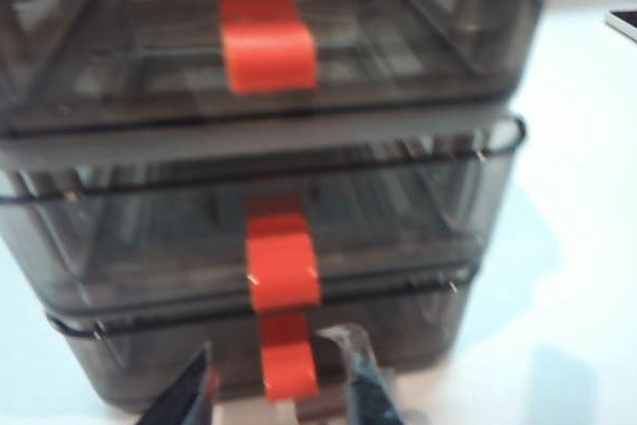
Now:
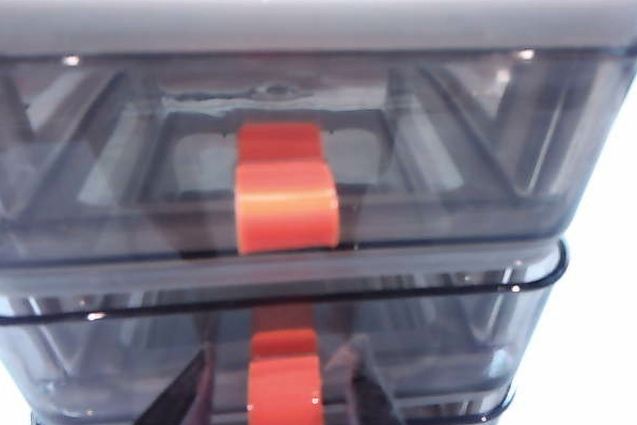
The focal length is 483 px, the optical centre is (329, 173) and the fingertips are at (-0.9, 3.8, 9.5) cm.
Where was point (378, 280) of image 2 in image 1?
[357, 150]
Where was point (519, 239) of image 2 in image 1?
[477, 101]
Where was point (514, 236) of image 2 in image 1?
[473, 98]
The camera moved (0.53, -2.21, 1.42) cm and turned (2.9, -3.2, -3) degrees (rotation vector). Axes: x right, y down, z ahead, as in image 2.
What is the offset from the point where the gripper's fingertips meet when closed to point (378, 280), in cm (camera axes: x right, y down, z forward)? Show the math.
Match in image 1: (357, 150)
Lens distortion: small
With the camera's turn undone = (357, 150) rotated by (-2.9, 3.2, 3) degrees = (385, 177)
Shift in y = 177 - 280 = -103 px
Pixels from centre = 177 - 173 = 4 px
Depth = (focal length * move down - pixels from centre * move ahead) / shift = (483 * (-2.21) - 4 * 1.42) / (-103) = (-1067.43 - 5.68) / (-103) = -1073.11 / (-103) = 10.4 cm
Right of the camera = (x - centre x) * depth / focal length = (378 - 329) * 10.4 / 483 = 1.1 cm
Down from the camera = (y - centre y) * depth / focal length = (280 - 173) * 10.4 / 483 = 2.3 cm
Offset = (right, down, depth) - fingertips = (1.1, 2.3, 10.4) - (-0.9, 3.8, 9.5) = (2.0, -1.5, 0.9) cm
If I closed now, would that point be between the fingertips? no
